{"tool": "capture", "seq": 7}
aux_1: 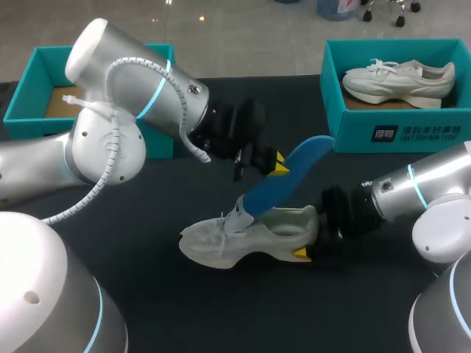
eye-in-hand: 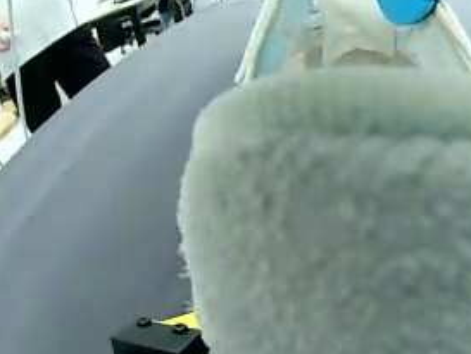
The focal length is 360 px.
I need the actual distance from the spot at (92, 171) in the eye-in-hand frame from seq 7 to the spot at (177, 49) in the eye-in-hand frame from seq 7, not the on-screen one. Around 12.5 inches, point to point.
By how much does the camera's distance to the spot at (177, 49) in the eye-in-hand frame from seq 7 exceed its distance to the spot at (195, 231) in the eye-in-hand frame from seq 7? Depth difference is 18.9 inches.
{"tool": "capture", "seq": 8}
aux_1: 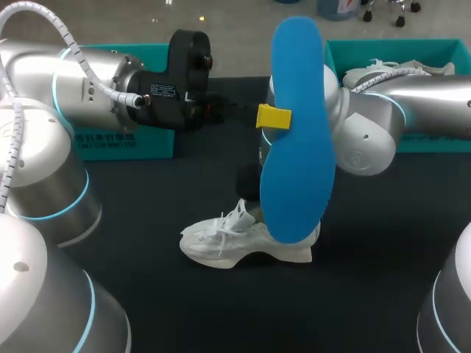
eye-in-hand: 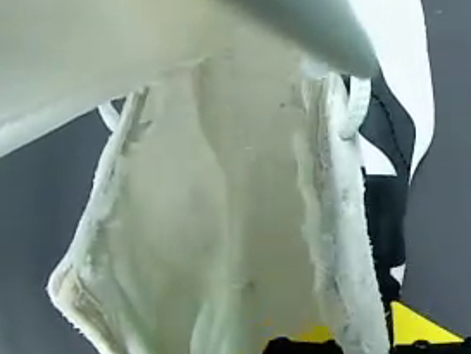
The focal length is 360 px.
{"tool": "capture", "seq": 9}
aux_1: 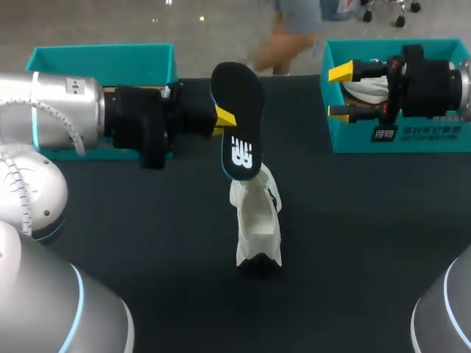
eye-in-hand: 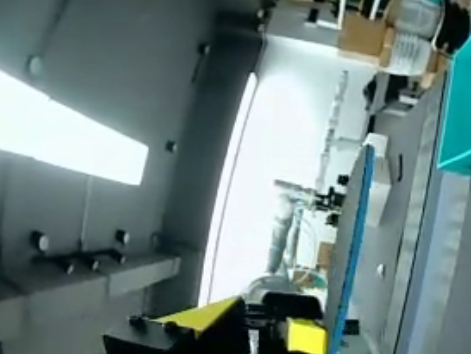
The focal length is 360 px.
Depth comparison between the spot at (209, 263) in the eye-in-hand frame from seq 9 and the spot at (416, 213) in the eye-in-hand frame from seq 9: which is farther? The spot at (209, 263) in the eye-in-hand frame from seq 9 is the farther one.
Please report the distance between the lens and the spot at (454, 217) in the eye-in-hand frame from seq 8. Somewhere near 5.5 inches.
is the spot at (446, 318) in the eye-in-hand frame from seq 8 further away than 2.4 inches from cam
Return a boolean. True
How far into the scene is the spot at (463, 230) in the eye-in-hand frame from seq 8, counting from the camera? Close to 5.4 inches.
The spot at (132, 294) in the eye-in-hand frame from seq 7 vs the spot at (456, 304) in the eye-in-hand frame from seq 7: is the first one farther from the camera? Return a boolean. True
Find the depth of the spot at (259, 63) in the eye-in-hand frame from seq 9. I'd say 198.5 inches.
